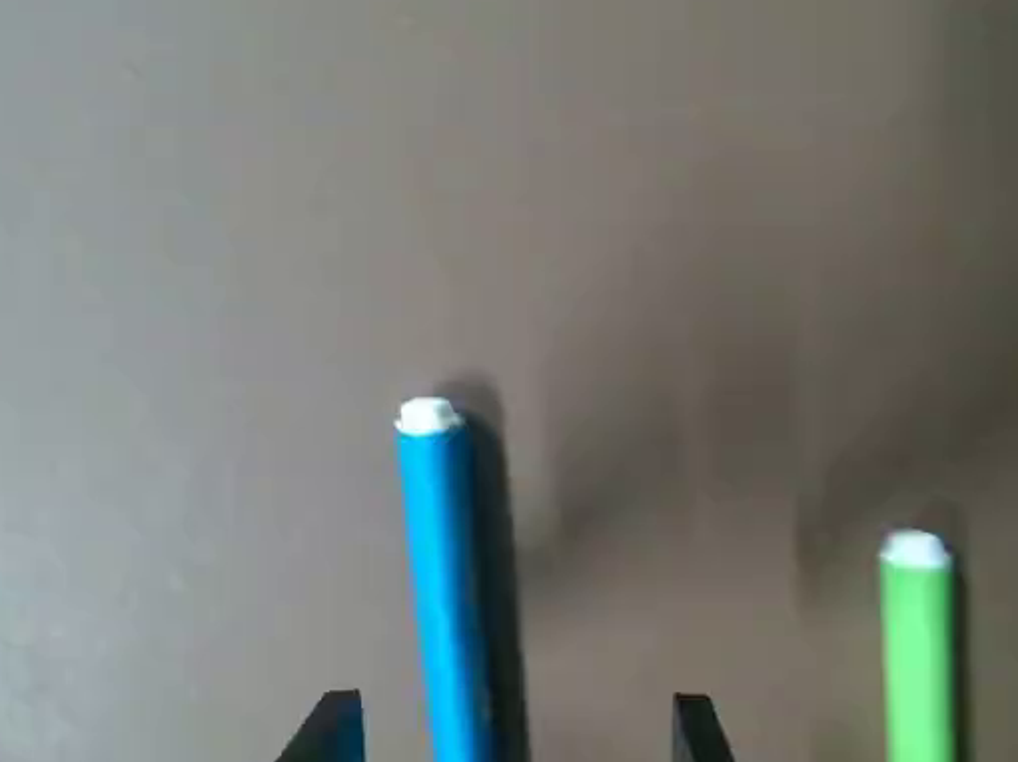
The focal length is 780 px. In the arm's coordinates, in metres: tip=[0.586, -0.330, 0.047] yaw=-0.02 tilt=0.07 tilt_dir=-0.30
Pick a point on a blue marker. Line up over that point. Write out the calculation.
Blue marker: at (446, 603)
Where the gripper would land: (519, 647)
Error right in the image ≈ -0.017 m
Error up in the image ≈ 0.015 m
Image right, in the arm's axes = (cos(yaw), sin(yaw)) = (cos(-0.02), sin(-0.02)) = (1.000, -0.020)
Image up, in the arm's axes = (-sin(yaw), cos(yaw)) = (0.020, 1.000)
Move = error right × image right + error up × image up = -0.017 × (1.000, -0.020) + 0.015 × (0.020, 1.000) = (-0.017, 0.015) m
New position = tip + move = (0.586, -0.330) + (-0.017, 0.015) = (0.569, -0.315) m
Length of the move = √((-0.017)² + 0.015²) = 0.023 m
Lined up to begin with (within 0.02 m)? 0.023 ≥ 0.02, so no
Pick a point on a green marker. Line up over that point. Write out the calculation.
Green marker: at (919, 685)
Where the gripper would land: (519, 647)
Error right in the image ≈ 0.099 m
Error up in the image ≈ -0.011 m
Image right, in the arm's axes = (cos(yaw), sin(yaw)) = (cos(-0.02), sin(-0.02)) = (1.000, -0.020)
Image up, in the arm's axes = (-sin(yaw), cos(yaw)) = (0.020, 1.000)
Move = error right × image right + error up × image up = 0.099 × (1.000, -0.020) + (-0.011) × (0.020, 1.000) = (0.099, -0.013) m
New position = tip + move = (0.586, -0.330) + (0.099, -0.013) = (0.685, -0.343) m
Length of the move = √(0.099² + (-0.013)²) = 0.100 m
Lined up to begin with (within 0.02 m)? 0.100 ≥ 0.02, so no
